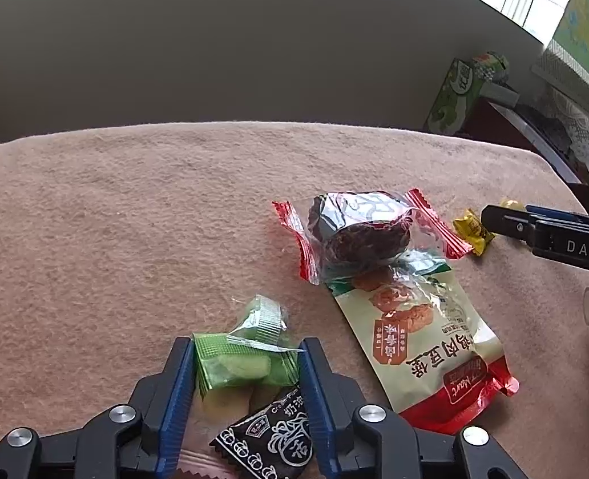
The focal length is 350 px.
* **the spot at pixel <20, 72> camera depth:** 428 mm
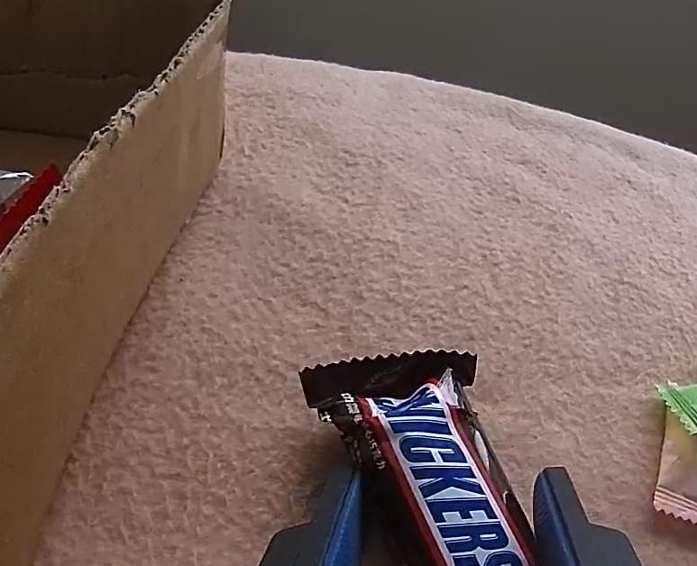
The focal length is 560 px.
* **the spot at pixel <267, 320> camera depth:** 151 mm
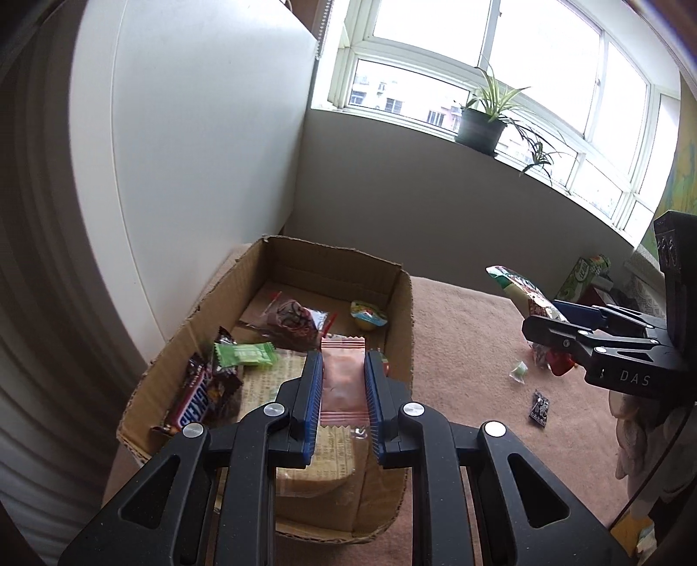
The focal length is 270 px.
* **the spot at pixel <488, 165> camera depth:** 639 mm
